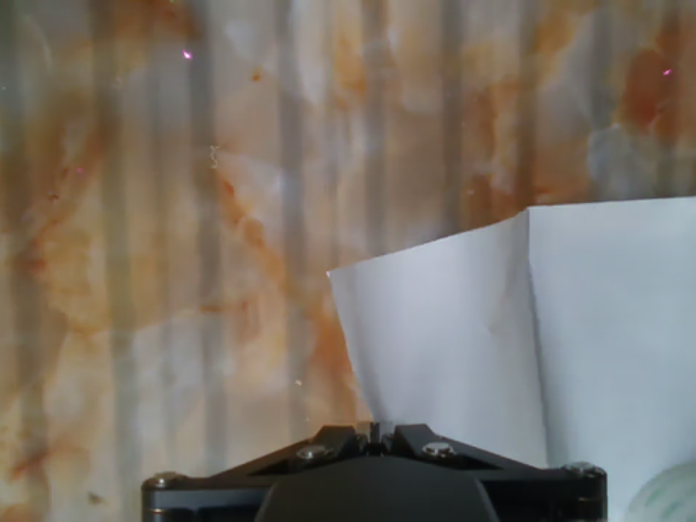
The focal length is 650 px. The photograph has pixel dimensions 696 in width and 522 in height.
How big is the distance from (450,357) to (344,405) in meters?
0.060

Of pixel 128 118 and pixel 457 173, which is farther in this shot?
pixel 457 173

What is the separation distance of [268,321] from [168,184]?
0.079m

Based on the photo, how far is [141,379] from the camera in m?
0.314

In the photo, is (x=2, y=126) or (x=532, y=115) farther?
(x=532, y=115)

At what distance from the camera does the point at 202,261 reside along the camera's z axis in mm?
312

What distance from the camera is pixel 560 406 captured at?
35.0 centimetres

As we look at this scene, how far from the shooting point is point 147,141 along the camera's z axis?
301 mm

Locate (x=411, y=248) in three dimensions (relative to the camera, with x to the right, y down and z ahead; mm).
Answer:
(30, -6, 314)

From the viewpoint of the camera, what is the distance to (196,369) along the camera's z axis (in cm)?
31.7

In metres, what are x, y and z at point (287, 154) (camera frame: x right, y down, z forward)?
(-0.028, -0.050, 0.311)

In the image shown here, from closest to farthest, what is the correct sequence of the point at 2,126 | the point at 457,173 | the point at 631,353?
the point at 2,126
the point at 457,173
the point at 631,353

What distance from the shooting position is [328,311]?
324mm

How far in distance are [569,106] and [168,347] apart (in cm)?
23.1

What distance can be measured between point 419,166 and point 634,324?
148mm

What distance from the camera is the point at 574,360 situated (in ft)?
1.138

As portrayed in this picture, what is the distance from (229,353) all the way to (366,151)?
11.7cm

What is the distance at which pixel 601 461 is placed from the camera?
35.8 centimetres

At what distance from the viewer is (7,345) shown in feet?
0.994

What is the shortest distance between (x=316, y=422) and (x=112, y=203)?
0.466ft

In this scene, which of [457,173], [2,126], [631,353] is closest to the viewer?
[2,126]

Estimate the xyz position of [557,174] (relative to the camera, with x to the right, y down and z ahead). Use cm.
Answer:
(10.9, -4.5, 33.3)

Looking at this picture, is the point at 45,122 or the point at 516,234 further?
the point at 516,234
